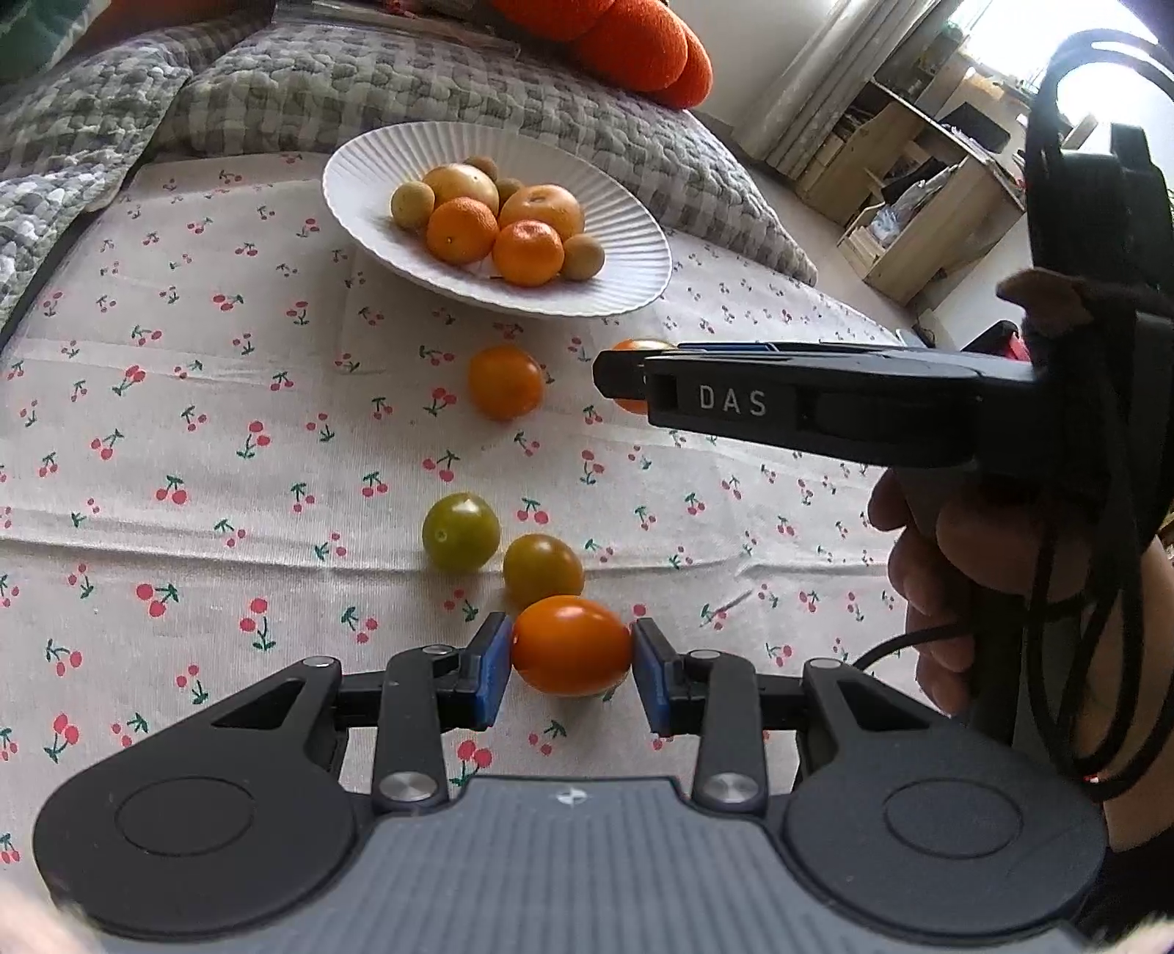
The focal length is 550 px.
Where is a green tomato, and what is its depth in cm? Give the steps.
Location: (461, 530)
Opposite edges: (461, 492), (461, 575)
Apparent span = 575 - 492 = 83 px
Actual span ≈ 3.0 cm
Depth = focal length × actual span / apparent span = 550 × 3.0 / 83 = 19.9 cm
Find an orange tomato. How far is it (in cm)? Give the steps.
Location: (505, 382)
Opposite edges: (489, 347), (521, 415)
Apparent span = √((521 - 489)² + (415 - 347)²) = 75 px
Actual span ≈ 3.4 cm
Depth = focal length × actual span / apparent span = 550 × 3.4 / 75 = 24.9 cm
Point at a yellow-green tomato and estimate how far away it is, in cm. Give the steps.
Location: (544, 569)
Opposite edges: (503, 579), (577, 557)
Apparent span = √((577 - 503)² + (579 - 557)²) = 77 px
Actual span ≈ 2.9 cm
Depth = focal length × actual span / apparent span = 550 × 2.9 / 77 = 20.7 cm
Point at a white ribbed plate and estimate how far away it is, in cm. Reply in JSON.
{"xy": [353, 184], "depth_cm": 24.9}
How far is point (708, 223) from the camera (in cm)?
42.7
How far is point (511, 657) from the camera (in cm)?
14.2
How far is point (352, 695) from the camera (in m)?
0.089
